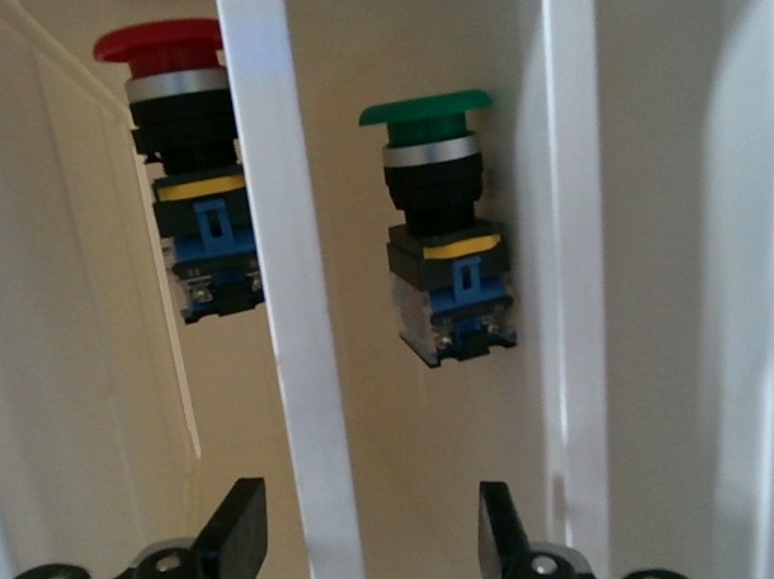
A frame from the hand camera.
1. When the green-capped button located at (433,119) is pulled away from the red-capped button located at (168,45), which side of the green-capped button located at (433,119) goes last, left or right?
left
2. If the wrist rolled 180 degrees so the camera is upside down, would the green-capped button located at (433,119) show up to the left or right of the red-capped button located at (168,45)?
left
